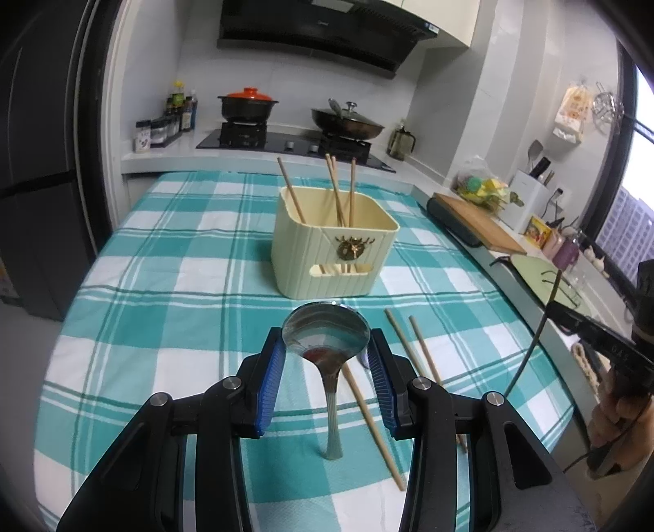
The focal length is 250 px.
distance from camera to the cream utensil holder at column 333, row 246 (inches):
12
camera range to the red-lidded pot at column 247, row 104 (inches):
29
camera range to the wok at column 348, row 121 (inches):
32
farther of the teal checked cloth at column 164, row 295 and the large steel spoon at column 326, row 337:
teal checked cloth
